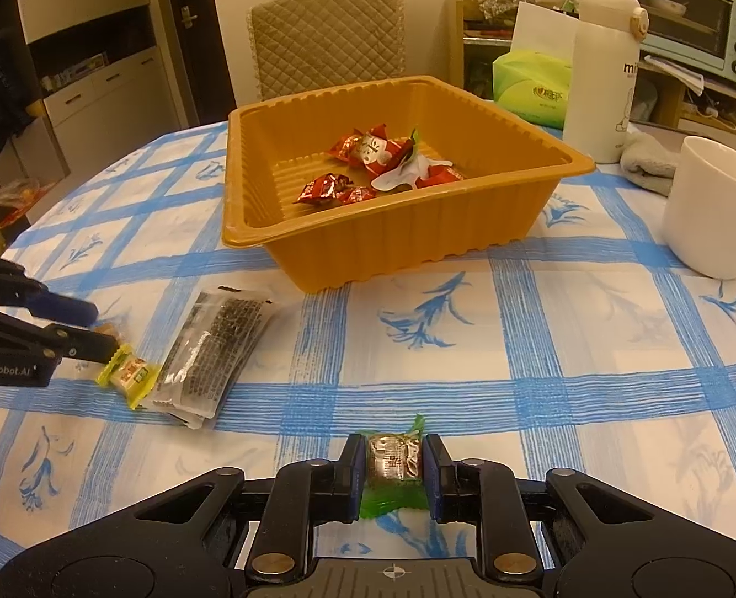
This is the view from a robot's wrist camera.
(1) Does pixel (586, 185) fall at a range of less than 80 cm from the camera? (yes/no)
Solution: Yes.
(2) Looking at this photo, what's the depth of pixel (196, 227) in centimetres?
Solution: Around 34 cm.
(3) Could you estimate how far pixel (730, 382) is from the camera in centimetres?
Solution: Pixel (730, 382) sits about 17 cm away.
(4) Camera distance of pixel (523, 528) in centimetres?
Solution: The depth is 6 cm.
(5) Range to pixel (630, 59) in centimetres?
Solution: Roughly 29 cm from the viewpoint.
